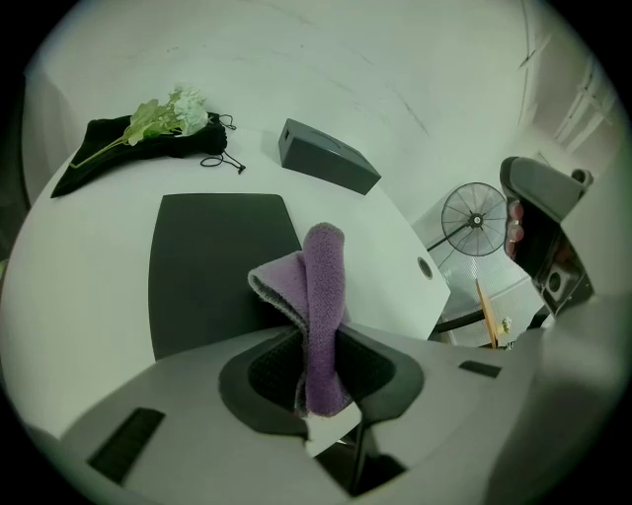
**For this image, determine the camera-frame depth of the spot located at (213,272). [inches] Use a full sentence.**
The depth of the spot located at (213,272) is 4.4 in.

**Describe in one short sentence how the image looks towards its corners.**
The corners fade to black, as in a fisheye view.

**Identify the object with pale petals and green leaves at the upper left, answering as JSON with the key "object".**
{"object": "flower"}

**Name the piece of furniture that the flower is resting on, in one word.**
Table

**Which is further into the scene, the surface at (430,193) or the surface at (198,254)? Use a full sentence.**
Comparing how far the surface at (430,193) and the surface at (198,254) are from the camera, the farther is the surface at (430,193).

